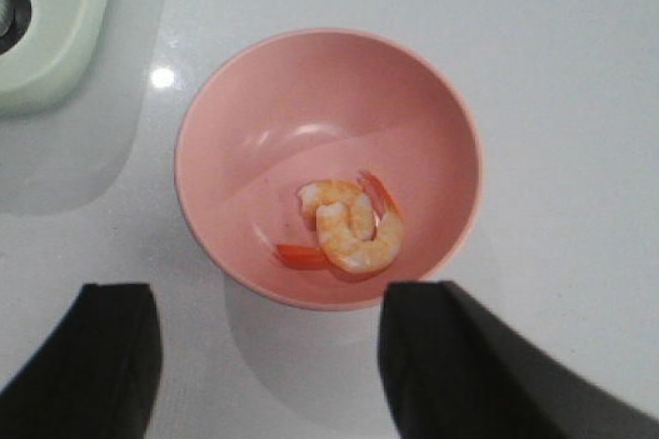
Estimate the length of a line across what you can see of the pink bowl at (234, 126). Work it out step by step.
Physical span ≈ 13.4 cm
Edge pixels: (196, 239), (457, 96)
Span in pixels = √((457 − 196)² + (239 − 96)²) = 298 px
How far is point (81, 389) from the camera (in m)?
0.08
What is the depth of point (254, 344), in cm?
30.0
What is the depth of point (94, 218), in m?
0.33
